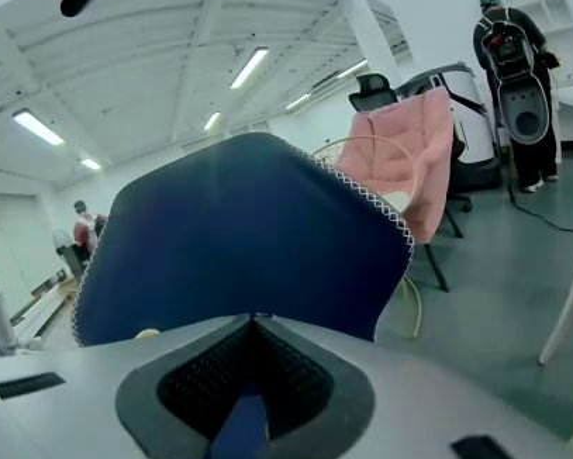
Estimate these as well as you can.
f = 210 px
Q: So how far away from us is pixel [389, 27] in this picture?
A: 2.91 metres
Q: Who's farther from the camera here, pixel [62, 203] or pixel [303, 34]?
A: pixel [62, 203]
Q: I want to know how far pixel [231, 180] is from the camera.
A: 0.26 metres
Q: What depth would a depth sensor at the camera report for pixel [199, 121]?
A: 4.43 metres
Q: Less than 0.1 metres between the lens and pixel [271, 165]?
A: no
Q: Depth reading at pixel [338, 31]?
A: 2.92 metres
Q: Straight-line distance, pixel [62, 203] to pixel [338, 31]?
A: 6.89 metres
